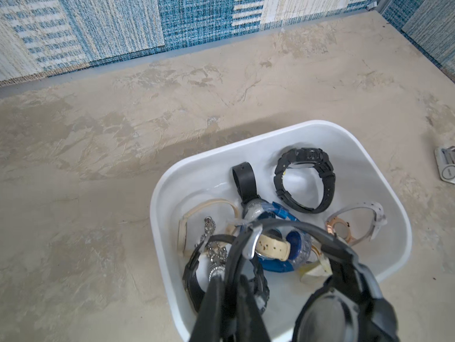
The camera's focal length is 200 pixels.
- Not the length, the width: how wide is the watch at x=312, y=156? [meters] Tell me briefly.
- The watch at x=312, y=156 is approximately 0.076 m in width.
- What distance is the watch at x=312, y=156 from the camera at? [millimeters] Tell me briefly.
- The estimated depth of the watch at x=312, y=156 from the camera is 230 mm.
